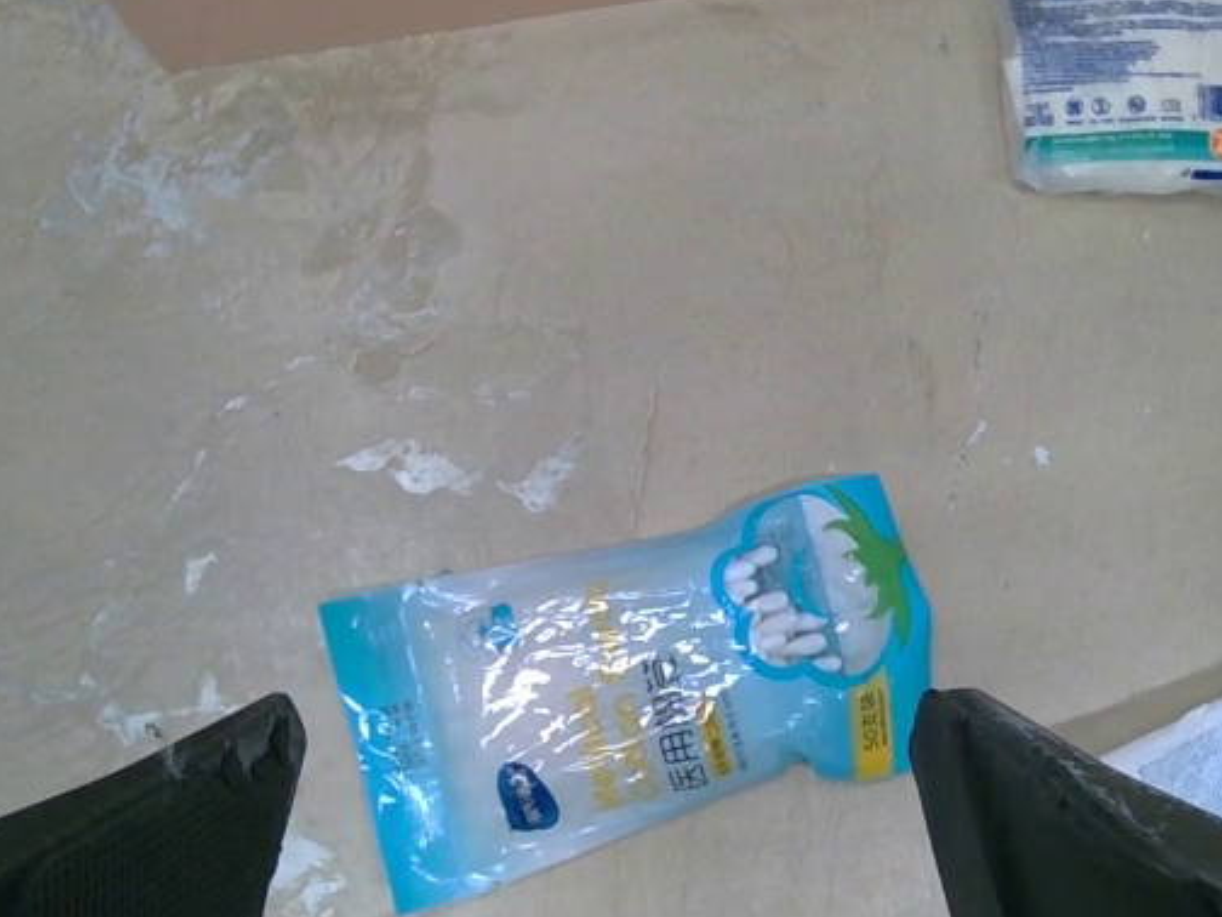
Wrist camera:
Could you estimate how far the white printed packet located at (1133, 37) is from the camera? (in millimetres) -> I'd estimate 327 millimetres.
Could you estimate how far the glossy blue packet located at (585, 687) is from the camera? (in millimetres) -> I'd estimate 301 millimetres.
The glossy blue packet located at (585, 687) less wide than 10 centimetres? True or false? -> True.
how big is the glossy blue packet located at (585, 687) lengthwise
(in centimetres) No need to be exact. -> It's about 17 centimetres long.
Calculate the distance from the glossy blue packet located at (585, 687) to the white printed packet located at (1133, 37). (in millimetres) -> Around 265 millimetres.
